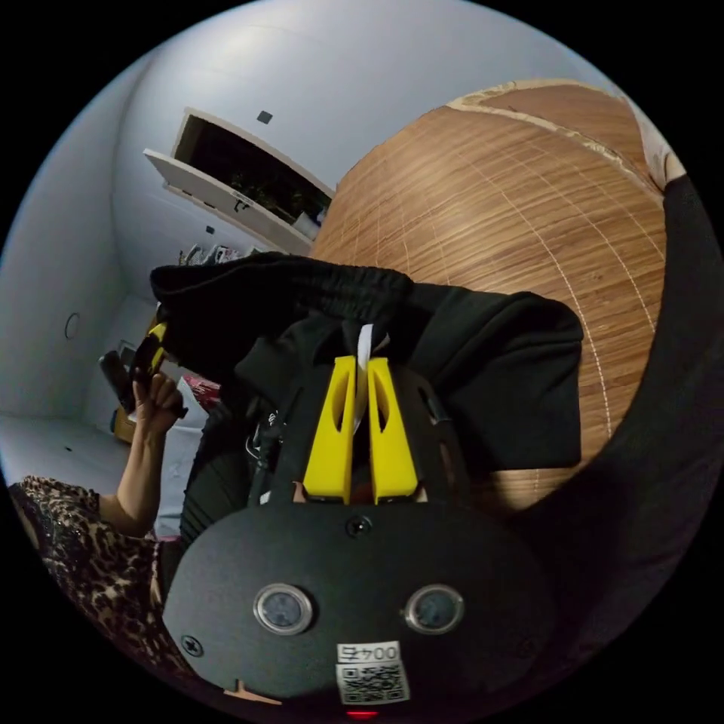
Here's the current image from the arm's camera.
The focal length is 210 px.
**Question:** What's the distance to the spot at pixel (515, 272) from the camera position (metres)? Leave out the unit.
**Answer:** 0.169

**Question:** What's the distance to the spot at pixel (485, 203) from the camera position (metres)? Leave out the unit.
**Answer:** 0.218

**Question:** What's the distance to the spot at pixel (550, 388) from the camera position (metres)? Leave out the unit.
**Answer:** 0.116

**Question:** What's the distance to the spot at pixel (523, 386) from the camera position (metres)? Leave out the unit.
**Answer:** 0.132

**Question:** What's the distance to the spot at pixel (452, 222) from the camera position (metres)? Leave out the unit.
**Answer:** 0.253

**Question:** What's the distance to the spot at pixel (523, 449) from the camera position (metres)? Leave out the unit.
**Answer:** 0.121

